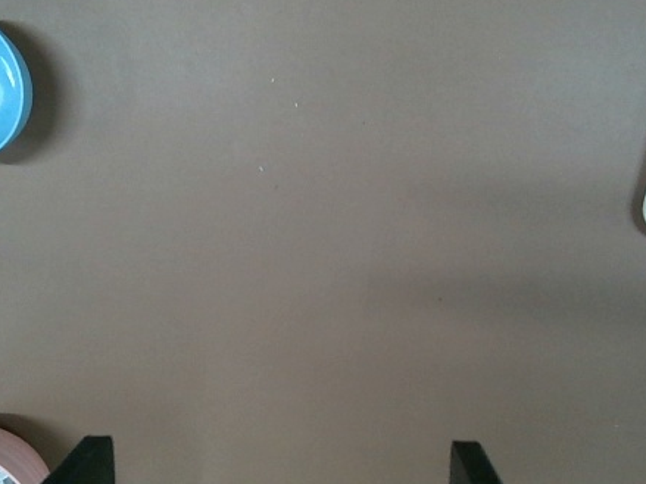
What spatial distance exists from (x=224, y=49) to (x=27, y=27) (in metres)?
0.191

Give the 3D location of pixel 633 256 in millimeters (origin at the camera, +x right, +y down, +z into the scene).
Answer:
(317, 15, 581)

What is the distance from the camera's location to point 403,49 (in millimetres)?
544

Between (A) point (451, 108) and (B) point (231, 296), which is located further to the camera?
(B) point (231, 296)

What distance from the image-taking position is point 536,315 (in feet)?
1.957

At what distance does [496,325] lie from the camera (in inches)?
23.61

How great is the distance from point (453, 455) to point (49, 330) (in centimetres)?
57.3

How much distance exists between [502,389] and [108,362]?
0.431 m

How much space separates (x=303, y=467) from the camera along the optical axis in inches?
25.19

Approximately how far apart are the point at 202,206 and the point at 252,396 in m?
0.215

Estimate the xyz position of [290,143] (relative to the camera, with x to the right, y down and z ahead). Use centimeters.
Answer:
(-3.2, -9.7, 56.4)

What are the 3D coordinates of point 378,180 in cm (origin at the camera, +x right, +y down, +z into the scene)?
(5.5, -6.1, 57.0)

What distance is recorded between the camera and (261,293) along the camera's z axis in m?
0.597

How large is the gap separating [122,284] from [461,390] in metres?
0.380

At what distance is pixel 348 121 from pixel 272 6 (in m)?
0.127

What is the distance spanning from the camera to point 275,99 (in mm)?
555

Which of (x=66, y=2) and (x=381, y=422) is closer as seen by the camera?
(x=66, y=2)

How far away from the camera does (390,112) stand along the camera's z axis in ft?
1.824

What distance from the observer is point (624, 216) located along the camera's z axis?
57.2cm

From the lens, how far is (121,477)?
2.124 feet

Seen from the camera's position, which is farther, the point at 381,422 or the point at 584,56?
the point at 381,422
